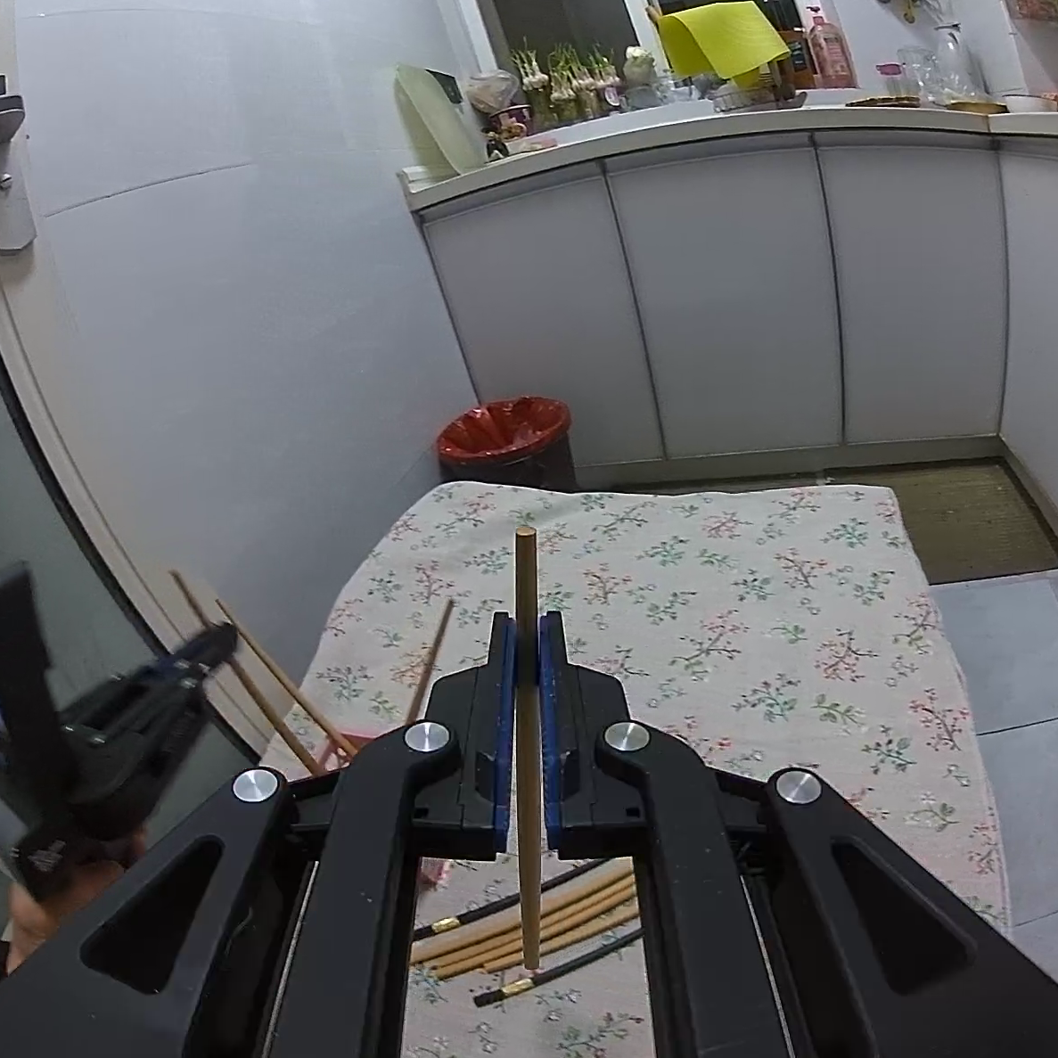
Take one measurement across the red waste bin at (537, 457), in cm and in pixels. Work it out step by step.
Physical size: about 25.5 cm
Opposite edges: (437, 443), (569, 443)
Size in the image = 569 - 437 = 132 px
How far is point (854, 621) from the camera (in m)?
0.410
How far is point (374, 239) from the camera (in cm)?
89.4
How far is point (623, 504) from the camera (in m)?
0.656
